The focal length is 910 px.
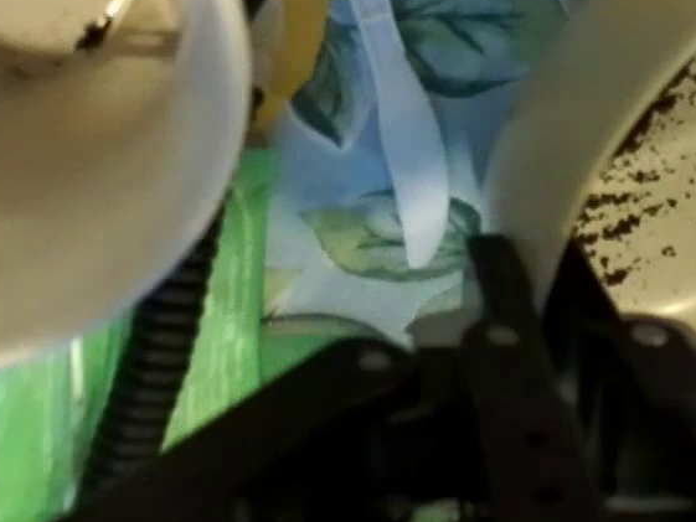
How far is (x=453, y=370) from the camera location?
0.129 m

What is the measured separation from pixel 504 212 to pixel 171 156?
0.249ft

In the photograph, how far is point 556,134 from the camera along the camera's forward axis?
6.55 inches

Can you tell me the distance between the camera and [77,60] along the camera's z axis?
0.194 m

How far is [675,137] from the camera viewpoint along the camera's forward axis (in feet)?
0.697

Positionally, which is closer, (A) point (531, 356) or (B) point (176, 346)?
(A) point (531, 356)

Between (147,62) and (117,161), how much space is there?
0.049m

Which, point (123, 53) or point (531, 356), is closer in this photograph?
point (531, 356)

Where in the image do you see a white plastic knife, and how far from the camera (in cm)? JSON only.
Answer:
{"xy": [411, 128], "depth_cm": 23.4}

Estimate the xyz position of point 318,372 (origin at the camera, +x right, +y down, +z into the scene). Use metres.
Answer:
(-0.004, 0.014, 0.119)

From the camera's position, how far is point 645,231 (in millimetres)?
223

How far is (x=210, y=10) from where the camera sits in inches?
4.27

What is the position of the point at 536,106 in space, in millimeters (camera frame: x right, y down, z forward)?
(38, -32, 182)

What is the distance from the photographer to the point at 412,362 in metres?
0.123

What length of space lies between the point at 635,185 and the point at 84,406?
0.140 meters

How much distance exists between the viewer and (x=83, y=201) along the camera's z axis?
143 millimetres

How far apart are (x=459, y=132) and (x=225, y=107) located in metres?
0.134

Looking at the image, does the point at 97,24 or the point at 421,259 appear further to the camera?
the point at 421,259
